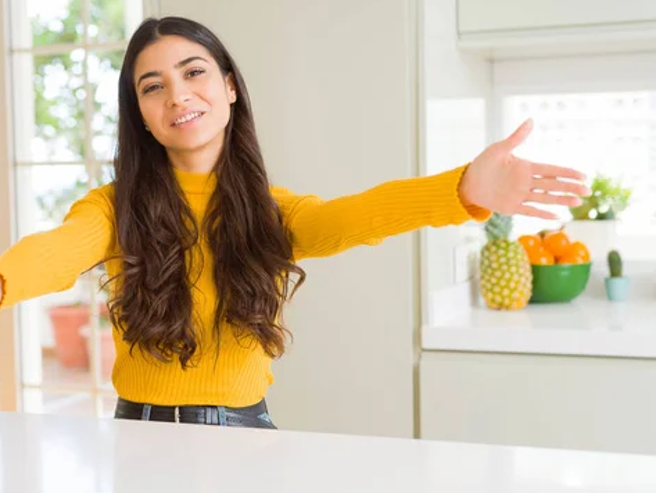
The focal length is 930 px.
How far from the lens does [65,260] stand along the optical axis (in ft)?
4.18

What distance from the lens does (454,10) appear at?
2.27 metres

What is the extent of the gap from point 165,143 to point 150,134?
8 centimetres

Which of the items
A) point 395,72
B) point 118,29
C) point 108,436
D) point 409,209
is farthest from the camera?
point 118,29

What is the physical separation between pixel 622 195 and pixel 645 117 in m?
0.24

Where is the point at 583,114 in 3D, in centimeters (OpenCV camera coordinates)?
(75, -39, 277)

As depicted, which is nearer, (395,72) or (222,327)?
(222,327)

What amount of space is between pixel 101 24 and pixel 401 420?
4797 mm

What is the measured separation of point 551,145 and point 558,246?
369 millimetres

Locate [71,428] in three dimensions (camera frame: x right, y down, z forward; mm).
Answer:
(-304, 215, 1095)

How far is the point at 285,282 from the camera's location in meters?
1.51

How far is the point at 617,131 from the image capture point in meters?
2.76

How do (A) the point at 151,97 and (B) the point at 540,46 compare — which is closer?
(A) the point at 151,97

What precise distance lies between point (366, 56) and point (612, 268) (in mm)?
1013

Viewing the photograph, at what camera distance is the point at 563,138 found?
9.18ft

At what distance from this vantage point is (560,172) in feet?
3.64

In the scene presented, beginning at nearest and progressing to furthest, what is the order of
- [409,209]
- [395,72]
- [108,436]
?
[108,436] < [409,209] < [395,72]

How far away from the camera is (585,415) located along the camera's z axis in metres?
2.06

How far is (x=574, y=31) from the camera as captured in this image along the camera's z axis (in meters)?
2.23

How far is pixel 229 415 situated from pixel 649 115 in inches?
71.8

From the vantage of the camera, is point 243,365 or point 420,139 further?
point 420,139

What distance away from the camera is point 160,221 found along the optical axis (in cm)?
143

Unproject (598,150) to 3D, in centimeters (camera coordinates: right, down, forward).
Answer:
(80, -28, 278)
